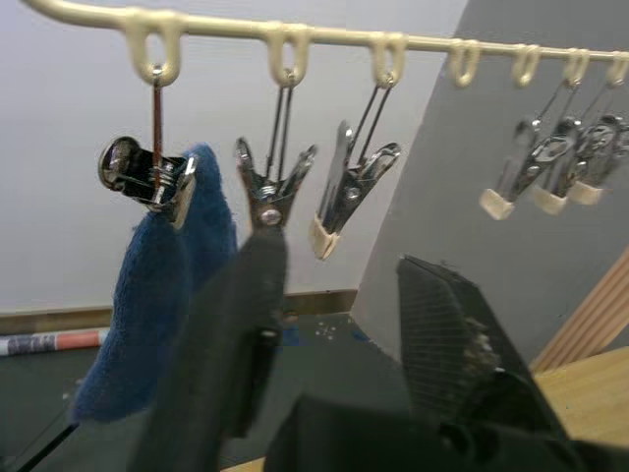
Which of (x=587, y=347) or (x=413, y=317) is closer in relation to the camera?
(x=413, y=317)

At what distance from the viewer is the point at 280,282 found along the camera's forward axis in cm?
8.0

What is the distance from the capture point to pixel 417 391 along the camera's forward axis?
76mm

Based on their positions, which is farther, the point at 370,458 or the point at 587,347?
the point at 587,347

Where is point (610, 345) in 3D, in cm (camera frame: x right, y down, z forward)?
(39.1, 14.6, 51.0)

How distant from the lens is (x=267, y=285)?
7.6cm

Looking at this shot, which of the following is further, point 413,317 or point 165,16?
point 165,16

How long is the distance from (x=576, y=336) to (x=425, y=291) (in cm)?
58.8

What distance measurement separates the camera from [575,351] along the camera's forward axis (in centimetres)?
54.6

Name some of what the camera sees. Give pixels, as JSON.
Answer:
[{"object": "free clip", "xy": [270, 186]}]

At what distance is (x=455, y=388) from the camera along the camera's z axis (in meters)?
0.07

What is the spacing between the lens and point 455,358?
2.81 inches

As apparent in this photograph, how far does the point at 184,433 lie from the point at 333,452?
0.080ft

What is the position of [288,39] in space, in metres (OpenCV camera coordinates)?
(-0.011, -0.077, 0.152)

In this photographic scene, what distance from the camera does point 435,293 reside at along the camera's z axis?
0.09 m

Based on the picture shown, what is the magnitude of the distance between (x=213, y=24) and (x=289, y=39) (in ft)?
0.10

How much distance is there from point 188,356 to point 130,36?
112mm

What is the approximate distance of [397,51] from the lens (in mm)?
178
